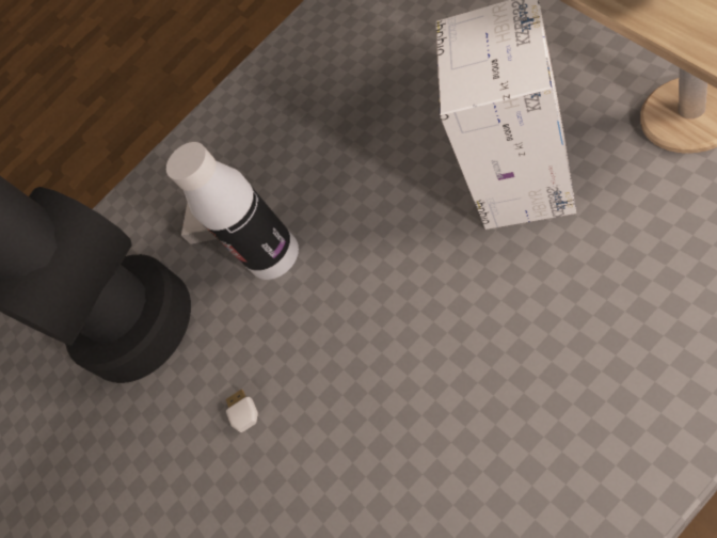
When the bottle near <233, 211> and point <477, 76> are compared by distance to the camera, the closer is point <477, 76>.
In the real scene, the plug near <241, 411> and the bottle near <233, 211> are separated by 5.5 in, point to point.
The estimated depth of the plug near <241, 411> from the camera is 18.9 in.
